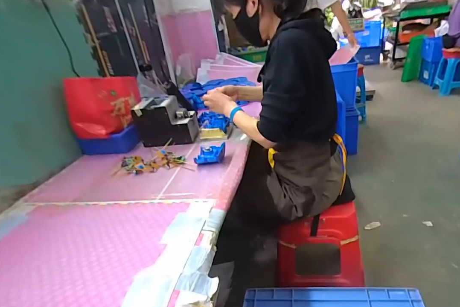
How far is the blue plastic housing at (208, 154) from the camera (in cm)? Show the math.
Edges: (194, 158), (225, 151)
Real size ≈ 9.9 cm
Size in the image = √((225 − 194)² + (158 − 151)²) = 32 px
Focal length ≈ 290 px
Depth = focal length × real size ÷ size in the image = 290 × 9.9 ÷ 32 = 89.7 cm
